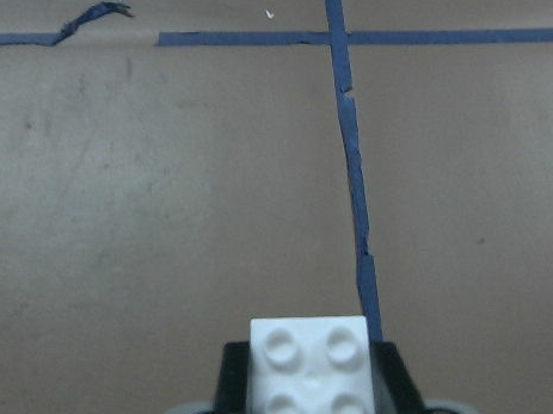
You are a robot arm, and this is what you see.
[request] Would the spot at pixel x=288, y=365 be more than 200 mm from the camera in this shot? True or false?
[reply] false
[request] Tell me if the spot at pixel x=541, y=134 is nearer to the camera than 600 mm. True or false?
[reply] true
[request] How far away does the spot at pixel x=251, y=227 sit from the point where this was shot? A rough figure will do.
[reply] approx. 276 mm
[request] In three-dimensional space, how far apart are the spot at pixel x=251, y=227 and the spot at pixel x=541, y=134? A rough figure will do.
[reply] approx. 168 mm
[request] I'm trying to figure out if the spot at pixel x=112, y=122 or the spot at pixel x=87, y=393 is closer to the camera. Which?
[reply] the spot at pixel x=87, y=393
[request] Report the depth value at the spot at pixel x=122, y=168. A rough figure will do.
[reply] approx. 285 mm
